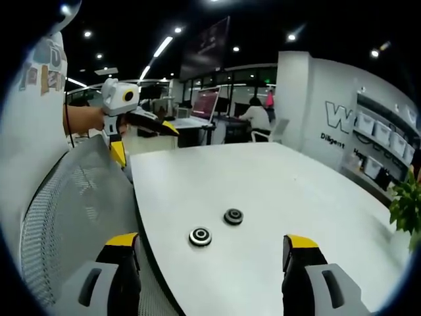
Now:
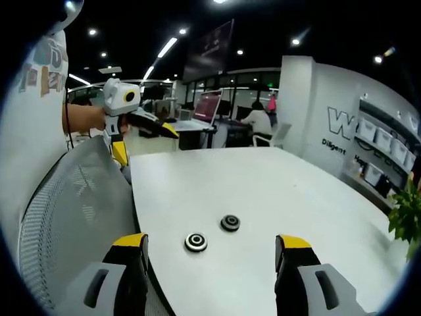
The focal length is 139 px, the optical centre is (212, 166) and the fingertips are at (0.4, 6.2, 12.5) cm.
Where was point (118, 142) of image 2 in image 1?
[117, 142]
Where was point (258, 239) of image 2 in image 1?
[262, 234]
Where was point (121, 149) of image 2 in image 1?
[119, 150]
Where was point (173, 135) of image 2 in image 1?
[173, 133]
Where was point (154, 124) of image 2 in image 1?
[154, 123]
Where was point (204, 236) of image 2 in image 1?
[209, 230]
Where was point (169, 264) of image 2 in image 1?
[173, 259]
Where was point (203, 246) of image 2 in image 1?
[208, 240]
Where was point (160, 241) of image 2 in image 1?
[164, 237]
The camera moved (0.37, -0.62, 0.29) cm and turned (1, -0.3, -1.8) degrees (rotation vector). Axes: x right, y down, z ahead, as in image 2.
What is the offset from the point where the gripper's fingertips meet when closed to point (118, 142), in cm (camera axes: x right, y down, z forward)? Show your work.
In image 1: (117, 142)
Lens distortion: too large to triangulate
Depth ≈ 24.0 cm
Right of the camera ≈ -19.5 cm
Down from the camera ≈ -5.1 cm
From the fingertips = (right, down, depth) − fingertips = (-19.5, -5.1, 24.0) − (0.4, 6.2, 12.5) = (-19.9, -11.3, 11.5) cm
Between the fingers? no
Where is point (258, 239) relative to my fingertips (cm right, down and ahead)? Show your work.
In image 1: (262, 234)
Lens distortion: too large to triangulate
Depth ≈ 26.7 cm
Right of the camera ≈ 10.4 cm
Down from the camera ≈ 16.3 cm
From the fingertips = (right, down, depth) − fingertips = (10.4, 16.3, 26.7) − (0.4, 6.2, 12.5) = (10.0, 10.1, 14.2) cm
Between the fingers? no
